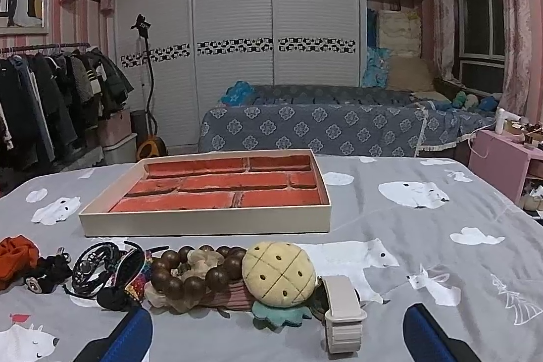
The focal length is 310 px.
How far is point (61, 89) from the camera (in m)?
1.555
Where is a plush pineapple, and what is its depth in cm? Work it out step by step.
Position in the image: (279, 275)
Endpoints: (242, 274), (315, 274)
Size in the image = 315 - 242 = 73 px
True size ≈ 5.9 cm
Depth = focal length · true size / size in the image = 310 · 5.9 / 73 = 25.1 cm
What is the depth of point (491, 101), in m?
2.100
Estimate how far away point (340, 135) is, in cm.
160.2
